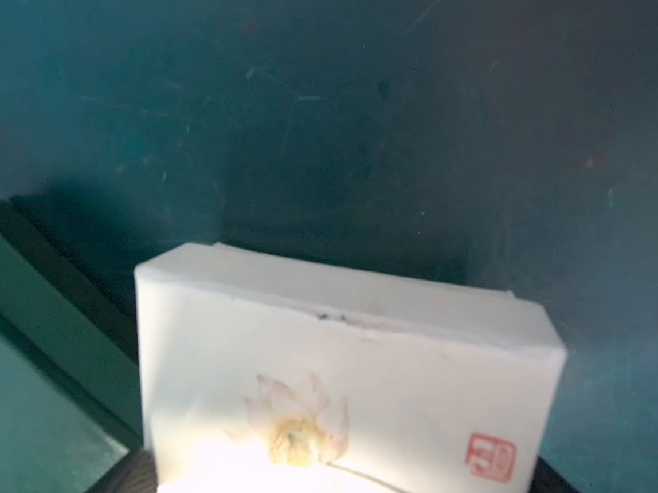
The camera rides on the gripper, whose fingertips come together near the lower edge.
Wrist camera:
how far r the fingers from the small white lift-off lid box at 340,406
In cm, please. 2.7
